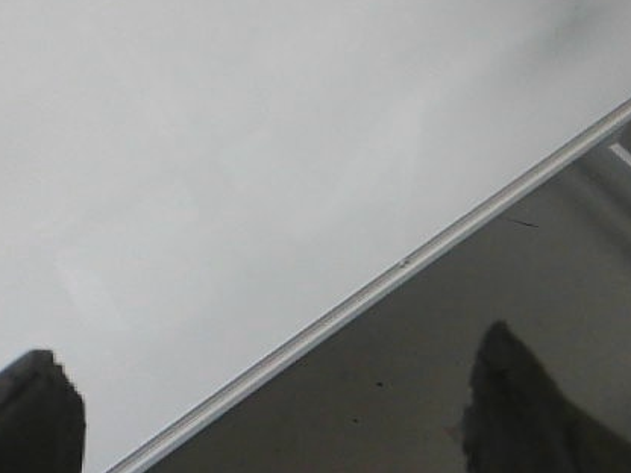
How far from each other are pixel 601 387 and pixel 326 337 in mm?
827

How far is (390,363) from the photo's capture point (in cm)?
118.6

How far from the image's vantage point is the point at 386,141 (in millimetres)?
451

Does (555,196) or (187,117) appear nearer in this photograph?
(187,117)

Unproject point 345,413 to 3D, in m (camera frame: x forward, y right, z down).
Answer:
(1.149, 0.045, 0.272)

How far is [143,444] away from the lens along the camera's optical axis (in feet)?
1.456

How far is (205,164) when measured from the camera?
39.4cm

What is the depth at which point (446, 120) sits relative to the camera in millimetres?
471

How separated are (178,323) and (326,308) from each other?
10.4cm

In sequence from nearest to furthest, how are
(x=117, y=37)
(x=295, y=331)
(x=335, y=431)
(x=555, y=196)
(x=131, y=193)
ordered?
(x=117, y=37), (x=131, y=193), (x=295, y=331), (x=335, y=431), (x=555, y=196)

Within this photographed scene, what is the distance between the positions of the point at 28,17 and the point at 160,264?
14.4 centimetres

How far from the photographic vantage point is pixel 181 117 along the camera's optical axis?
376 mm

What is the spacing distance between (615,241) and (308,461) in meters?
0.632

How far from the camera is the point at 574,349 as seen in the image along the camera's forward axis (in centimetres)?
120.3

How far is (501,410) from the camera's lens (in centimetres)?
10.4

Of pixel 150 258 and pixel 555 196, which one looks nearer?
pixel 150 258

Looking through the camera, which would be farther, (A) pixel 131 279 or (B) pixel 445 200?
(B) pixel 445 200

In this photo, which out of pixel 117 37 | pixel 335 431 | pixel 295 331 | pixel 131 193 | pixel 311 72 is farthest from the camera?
pixel 335 431

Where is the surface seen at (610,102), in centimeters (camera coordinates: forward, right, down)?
(55.1, 21.1, -9.6)

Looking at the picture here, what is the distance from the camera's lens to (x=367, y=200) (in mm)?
463

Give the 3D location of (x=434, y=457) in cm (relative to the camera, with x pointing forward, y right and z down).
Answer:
(112.3, 17.6, 32.8)

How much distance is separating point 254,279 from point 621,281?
976mm

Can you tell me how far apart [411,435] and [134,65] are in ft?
2.959
